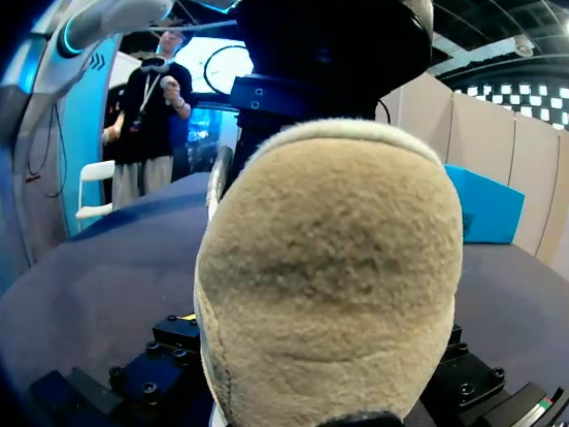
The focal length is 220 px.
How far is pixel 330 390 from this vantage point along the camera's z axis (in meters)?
0.036

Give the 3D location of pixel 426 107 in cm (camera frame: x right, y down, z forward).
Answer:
(127.2, -101.8, 152.6)

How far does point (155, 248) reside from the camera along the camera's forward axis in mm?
230

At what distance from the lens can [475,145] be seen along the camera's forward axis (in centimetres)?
144.9

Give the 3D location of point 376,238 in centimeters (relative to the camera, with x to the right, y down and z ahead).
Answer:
(1.8, 0.5, 4.0)

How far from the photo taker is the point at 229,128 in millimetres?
1864

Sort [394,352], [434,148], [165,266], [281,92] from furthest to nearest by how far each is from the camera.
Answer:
[434,148]
[165,266]
[281,92]
[394,352]

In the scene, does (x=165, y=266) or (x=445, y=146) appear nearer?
(x=165, y=266)

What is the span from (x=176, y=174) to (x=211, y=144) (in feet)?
1.485

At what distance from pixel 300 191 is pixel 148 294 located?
17.8cm

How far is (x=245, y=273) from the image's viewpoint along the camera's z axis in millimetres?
47

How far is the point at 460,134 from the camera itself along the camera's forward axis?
5.185ft

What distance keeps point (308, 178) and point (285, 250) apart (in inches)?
0.60

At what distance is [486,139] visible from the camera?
1337mm

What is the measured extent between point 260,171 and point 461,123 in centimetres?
252.1

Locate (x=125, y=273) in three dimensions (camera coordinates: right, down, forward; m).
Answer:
(-0.164, 0.057, 0.171)

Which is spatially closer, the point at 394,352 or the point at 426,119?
the point at 394,352

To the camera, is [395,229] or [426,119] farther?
[426,119]

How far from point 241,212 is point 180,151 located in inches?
86.61

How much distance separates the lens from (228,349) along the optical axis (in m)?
0.045

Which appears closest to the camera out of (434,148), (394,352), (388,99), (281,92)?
(394,352)

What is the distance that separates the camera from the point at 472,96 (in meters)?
1.353
